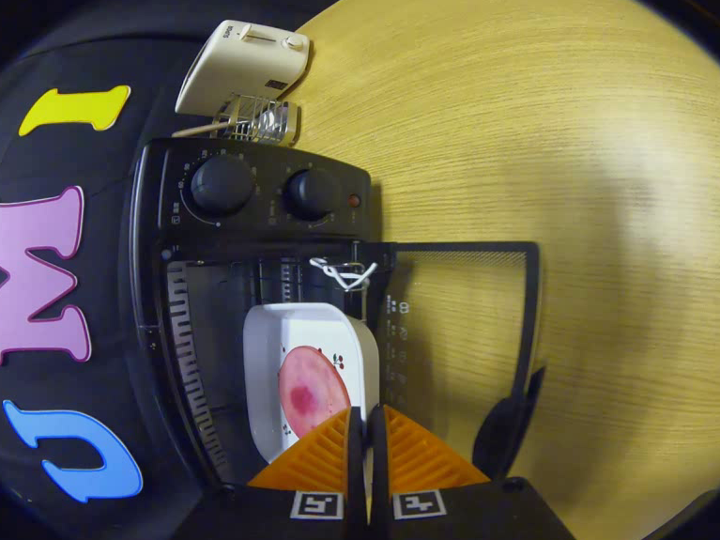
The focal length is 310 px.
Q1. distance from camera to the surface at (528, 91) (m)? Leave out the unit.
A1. 0.15

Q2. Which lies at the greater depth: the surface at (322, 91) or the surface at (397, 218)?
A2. surface at (322, 91)

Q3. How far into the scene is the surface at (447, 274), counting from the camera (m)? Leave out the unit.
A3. 0.21

